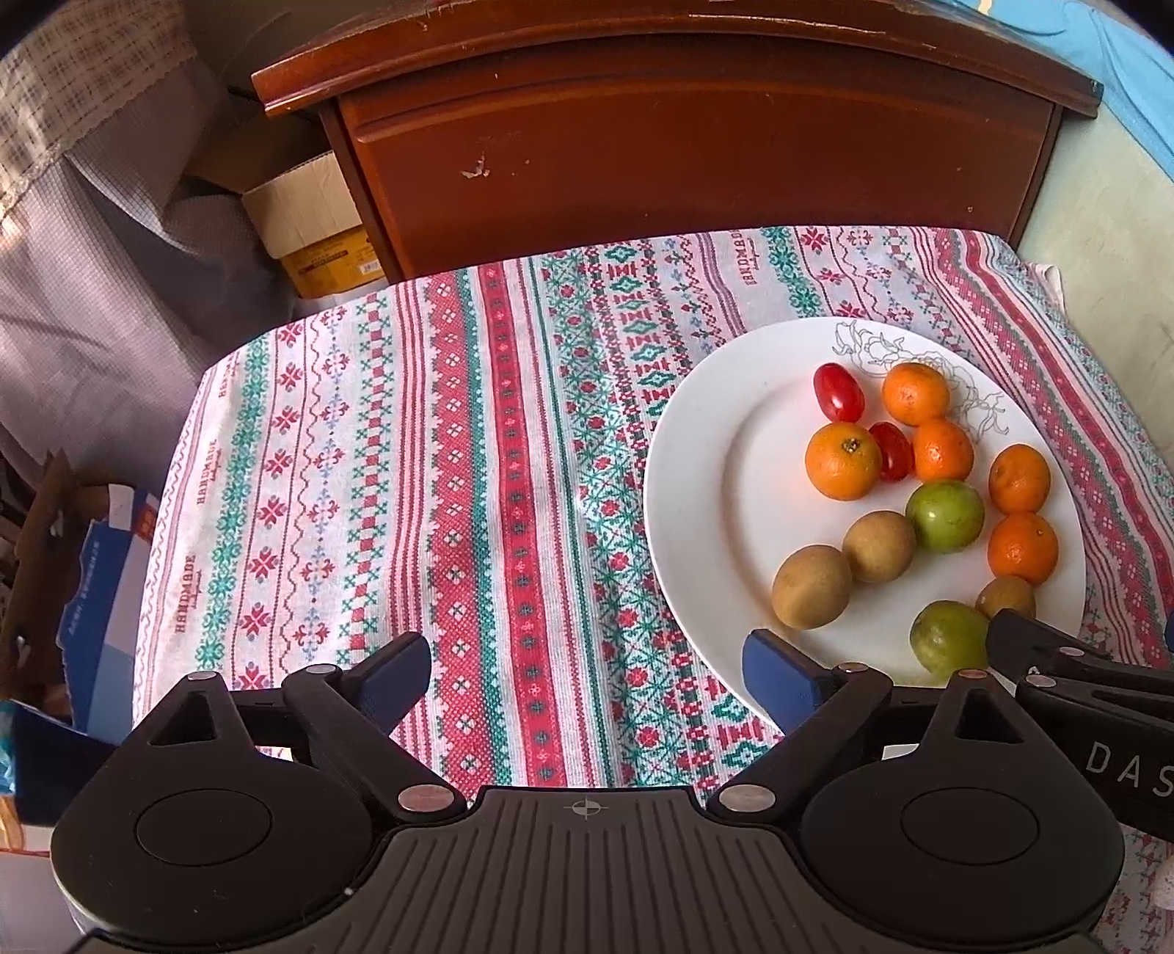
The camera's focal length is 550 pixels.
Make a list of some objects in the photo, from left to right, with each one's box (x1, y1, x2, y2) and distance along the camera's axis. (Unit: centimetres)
brown cardboard box: [242, 152, 383, 299]; 36.3 cm
brown wooden headboard: [254, 0, 1101, 277]; 22.8 cm
yellow box: [280, 225, 384, 299]; 42.0 cm
white plate: [644, 318, 1085, 714]; 21.2 cm
green fruit: [771, 545, 853, 630]; 17.0 cm
orange fruit: [805, 422, 881, 500]; 19.1 cm
red cherry tomato: [813, 363, 865, 423]; 21.4 cm
green fruit: [842, 511, 916, 583]; 17.4 cm
red cherry tomato: [869, 421, 914, 483]; 20.0 cm
orange fruit: [882, 363, 951, 426]; 20.2 cm
green fruit: [905, 480, 985, 553]; 17.4 cm
green fruit: [910, 600, 988, 680]; 15.4 cm
orange fruit: [911, 418, 974, 482]; 18.9 cm
orange fruit: [988, 513, 1059, 586]; 16.4 cm
orange fruit: [988, 444, 1051, 514]; 17.6 cm

